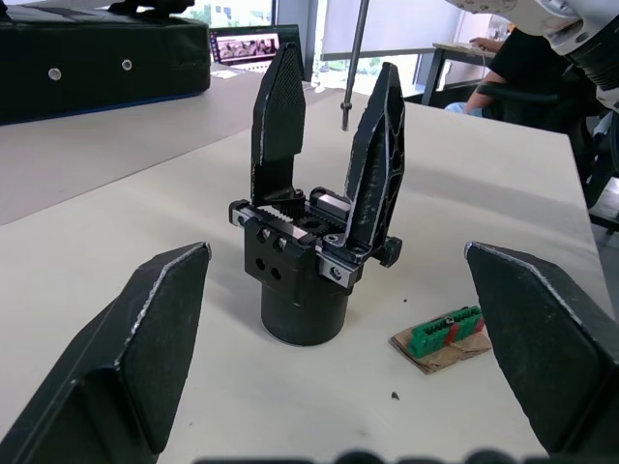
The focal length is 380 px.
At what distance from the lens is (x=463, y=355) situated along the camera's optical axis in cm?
19.7

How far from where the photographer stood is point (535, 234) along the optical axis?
1.041 feet

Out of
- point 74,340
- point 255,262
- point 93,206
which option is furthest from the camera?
point 93,206

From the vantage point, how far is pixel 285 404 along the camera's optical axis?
166 millimetres

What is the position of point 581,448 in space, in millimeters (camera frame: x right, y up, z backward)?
(46, -38, -64)

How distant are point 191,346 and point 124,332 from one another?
30mm

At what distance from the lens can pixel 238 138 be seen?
44.1 cm

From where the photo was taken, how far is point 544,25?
0.845 ft

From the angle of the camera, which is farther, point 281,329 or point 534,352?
point 281,329

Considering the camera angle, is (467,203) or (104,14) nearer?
(467,203)

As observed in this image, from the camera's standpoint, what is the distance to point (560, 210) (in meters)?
0.363

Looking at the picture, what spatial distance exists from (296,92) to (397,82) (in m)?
0.050

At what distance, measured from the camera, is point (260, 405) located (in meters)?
0.164

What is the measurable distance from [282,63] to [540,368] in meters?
0.141

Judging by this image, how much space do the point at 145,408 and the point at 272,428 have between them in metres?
0.105

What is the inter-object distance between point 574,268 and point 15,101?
1.816 ft

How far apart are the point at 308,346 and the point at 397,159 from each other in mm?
106

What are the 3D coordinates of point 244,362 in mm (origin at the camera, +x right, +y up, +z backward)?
(-31, -65, -183)

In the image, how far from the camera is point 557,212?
0.358m

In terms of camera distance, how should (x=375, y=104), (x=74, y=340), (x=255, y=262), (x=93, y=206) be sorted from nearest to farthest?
(x=74, y=340) → (x=375, y=104) → (x=255, y=262) → (x=93, y=206)

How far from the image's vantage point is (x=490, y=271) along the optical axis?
90 mm

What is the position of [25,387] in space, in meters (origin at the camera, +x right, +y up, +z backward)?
(-0.119, -0.068, -0.158)

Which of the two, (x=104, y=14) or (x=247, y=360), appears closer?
(x=247, y=360)
